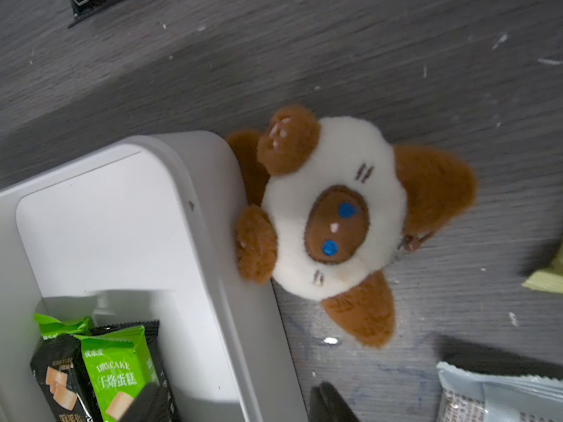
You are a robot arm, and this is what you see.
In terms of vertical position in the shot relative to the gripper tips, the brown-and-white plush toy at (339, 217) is further up.
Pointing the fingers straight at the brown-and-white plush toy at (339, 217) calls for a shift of 3 centimeters to the right and 3 centimeters up.
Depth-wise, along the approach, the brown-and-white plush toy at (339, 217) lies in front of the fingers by 5 centimeters.
